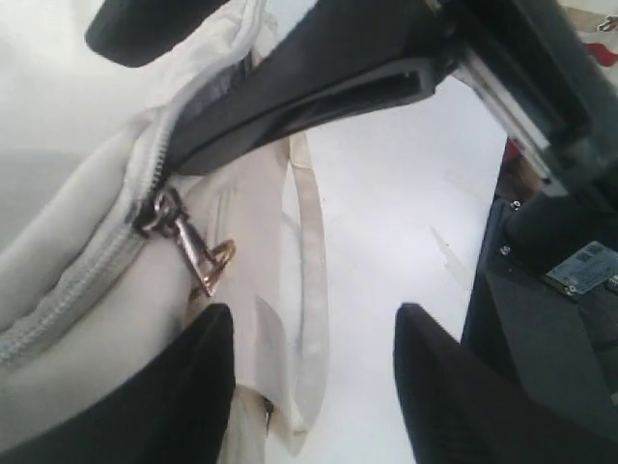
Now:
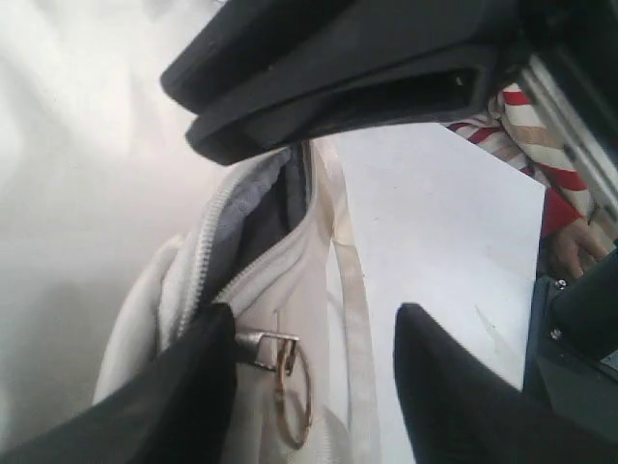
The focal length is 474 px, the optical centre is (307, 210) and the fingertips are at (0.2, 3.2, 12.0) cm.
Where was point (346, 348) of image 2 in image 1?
[301, 264]
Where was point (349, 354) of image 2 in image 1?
[304, 269]
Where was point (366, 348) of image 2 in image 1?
[321, 262]
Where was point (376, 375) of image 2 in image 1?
[328, 284]
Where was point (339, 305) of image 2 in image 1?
[296, 227]
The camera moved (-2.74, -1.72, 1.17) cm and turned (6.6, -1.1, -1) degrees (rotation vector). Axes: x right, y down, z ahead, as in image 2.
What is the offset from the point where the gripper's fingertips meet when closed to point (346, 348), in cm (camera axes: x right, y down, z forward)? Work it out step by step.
Match in image 1: (301, 264)
Lens distortion: small
With the camera's turn undone = (301, 264) rotated by (-6.6, 1.1, 1) degrees = (309, 320)
Parallax in x = 309 - 346 = -37 px
Pixels from centre = 309 - 307 = 2 px
Depth = (focal length * move right - pixels from centre * move ahead) / parallax = (474 * (-2.74) - 2 * 1.17) / (-37) = (-1298.76 - 2.34) / (-37) = -1301.1 / (-37) = 35.2 cm
Right of the camera = (x - centre x) * depth / focal length = (346 - 307) * 35.2 / 474 = 2.9 cm
Down from the camera = (y - centre y) * depth / focal length = (348 - 210) * 35.2 / 474 = 10.2 cm
Offset = (right, down, depth) - fingertips = (2.9, 10.2, 35.2) - (0.2, 3.2, 12.0) = (2.7, 7.0, 23.2) cm
Between the fingers? no
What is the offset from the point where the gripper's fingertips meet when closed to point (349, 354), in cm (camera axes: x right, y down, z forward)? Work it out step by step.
Match in image 1: (304, 269)
Lens distortion: small
With the camera's turn undone = (304, 269) rotated by (-6.6, 1.1, 1) degrees = (312, 326)
Parallax in x = 312 - 349 = -37 px
Pixels from centre = 312 - 307 = 5 px
Depth = (focal length * move right - pixels from centre * move ahead) / parallax = (474 * (-2.74) - 5 * 1.17) / (-37) = (-1298.76 - 5.85) / (-37) = -1304.61 / (-37) = 35.3 cm
Right of the camera = (x - centre x) * depth / focal length = (349 - 307) * 35.3 / 474 = 3.1 cm
Down from the camera = (y - centre y) * depth / focal length = (354 - 210) * 35.3 / 474 = 10.7 cm
Offset = (right, down, depth) - fingertips = (3.1, 10.7, 35.3) - (0.2, 3.2, 12.0) = (2.9, 7.5, 23.3) cm
Between the fingers? no
